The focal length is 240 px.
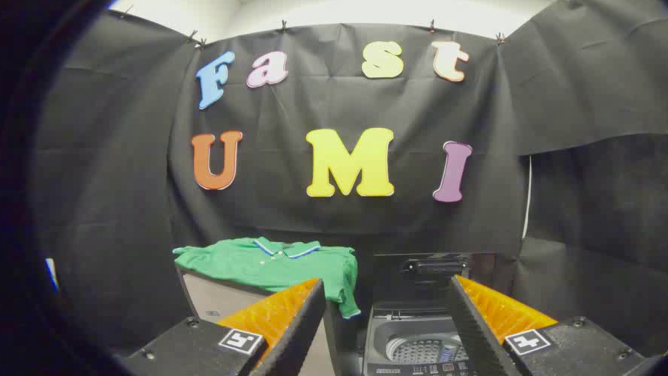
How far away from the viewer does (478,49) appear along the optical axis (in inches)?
31.98

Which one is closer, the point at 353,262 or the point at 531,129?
the point at 353,262

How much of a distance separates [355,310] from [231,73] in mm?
1245

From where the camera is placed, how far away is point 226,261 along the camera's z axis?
47.6cm

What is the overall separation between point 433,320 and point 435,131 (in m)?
0.795

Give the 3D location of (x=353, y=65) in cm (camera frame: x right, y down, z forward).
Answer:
(5.2, -61.0, 92.6)

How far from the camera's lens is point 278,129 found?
0.989 meters

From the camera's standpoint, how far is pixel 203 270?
0.409 m

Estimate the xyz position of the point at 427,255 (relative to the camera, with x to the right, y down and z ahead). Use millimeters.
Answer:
(236, 205, 570)

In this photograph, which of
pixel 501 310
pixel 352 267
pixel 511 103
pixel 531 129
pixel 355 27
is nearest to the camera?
pixel 501 310

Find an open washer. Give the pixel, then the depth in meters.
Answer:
[422,356], 0.420 meters

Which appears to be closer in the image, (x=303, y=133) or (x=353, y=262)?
(x=353, y=262)

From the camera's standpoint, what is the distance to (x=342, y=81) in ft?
3.074

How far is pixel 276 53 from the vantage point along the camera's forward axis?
3.194 feet

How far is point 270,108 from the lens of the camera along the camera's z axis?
0.992 meters

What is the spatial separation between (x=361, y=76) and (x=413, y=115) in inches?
11.84

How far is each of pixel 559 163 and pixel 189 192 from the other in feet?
5.394

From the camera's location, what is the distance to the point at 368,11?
891 millimetres
